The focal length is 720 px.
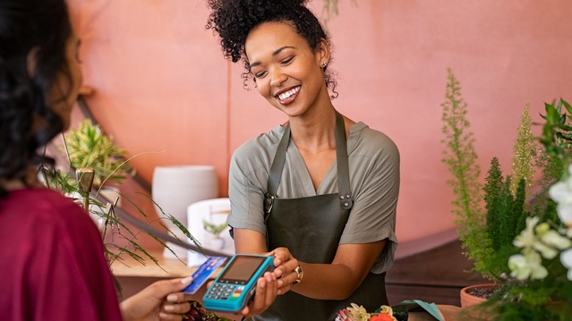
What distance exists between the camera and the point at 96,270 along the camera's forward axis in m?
0.88

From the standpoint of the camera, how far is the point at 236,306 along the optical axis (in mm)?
1167

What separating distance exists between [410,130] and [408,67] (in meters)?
0.26

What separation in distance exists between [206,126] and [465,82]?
1.24 meters

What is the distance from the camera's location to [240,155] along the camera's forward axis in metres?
2.06

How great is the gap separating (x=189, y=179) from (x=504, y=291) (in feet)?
7.34

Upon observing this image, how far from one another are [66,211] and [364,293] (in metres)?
1.26

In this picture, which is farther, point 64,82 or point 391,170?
point 391,170

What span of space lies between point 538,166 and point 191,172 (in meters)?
2.09

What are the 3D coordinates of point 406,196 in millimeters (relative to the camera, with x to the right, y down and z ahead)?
(508, 151, 3000)

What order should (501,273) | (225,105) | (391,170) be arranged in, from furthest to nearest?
(225,105) > (391,170) > (501,273)

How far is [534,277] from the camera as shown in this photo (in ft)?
3.03

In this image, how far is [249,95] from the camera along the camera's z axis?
3310 mm

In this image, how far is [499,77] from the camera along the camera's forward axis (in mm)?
2825

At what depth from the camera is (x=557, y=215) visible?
3.56 ft

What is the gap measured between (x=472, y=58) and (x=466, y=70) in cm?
5

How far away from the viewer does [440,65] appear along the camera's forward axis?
2.91 metres

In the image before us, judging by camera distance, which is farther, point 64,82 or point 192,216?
point 192,216

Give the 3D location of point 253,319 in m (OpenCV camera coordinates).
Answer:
(-0.09, 0.44, 2.00)

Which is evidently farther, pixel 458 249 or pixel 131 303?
pixel 458 249

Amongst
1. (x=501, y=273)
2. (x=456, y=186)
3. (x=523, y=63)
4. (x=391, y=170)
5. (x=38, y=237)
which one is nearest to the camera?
(x=38, y=237)

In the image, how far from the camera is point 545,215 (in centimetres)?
109

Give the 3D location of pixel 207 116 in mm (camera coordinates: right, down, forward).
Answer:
(-373, -208, 3401)
